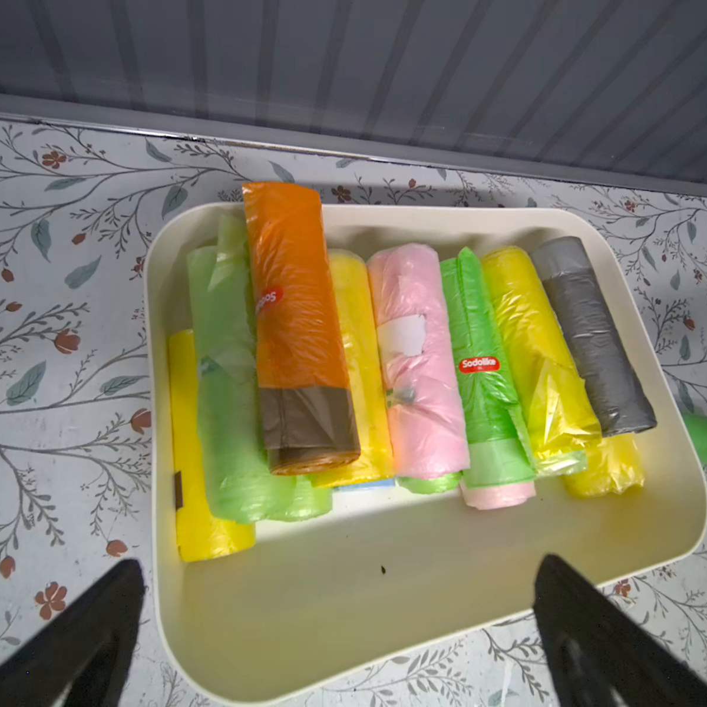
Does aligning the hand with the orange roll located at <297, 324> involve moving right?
No.

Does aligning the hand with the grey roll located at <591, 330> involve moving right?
Yes.

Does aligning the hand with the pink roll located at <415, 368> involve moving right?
Yes.

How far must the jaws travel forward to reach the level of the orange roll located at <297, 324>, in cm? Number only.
11.6

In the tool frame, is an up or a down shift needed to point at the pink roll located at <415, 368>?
down

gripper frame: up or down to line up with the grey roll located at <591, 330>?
down

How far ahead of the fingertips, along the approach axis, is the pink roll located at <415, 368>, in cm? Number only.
13.9

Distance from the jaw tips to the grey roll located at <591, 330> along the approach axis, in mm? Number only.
200

